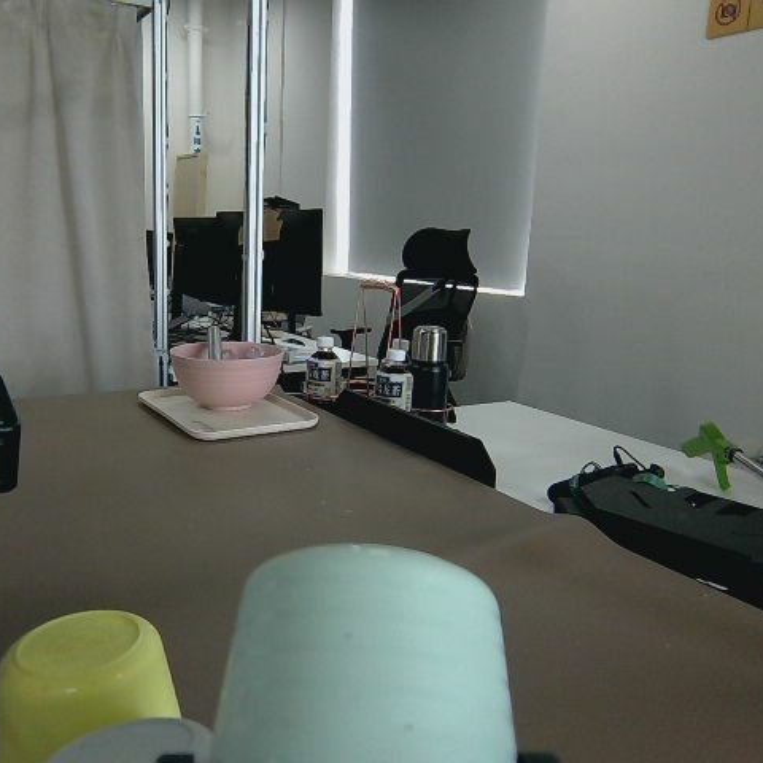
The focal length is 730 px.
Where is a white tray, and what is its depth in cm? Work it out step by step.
Pixel: (274, 414)
Edge pixels: (158, 412), (317, 422)
Size in pixels = √((317 - 158)² + (422 - 412)²) = 159 px
Actual size ≈ 25.7 cm
Depth = focal length · actual size / size in pixels = 730 · 25.7 / 159 = 118.0 cm
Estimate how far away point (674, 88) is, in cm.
269.6
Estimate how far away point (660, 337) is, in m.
2.812
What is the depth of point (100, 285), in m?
1.896
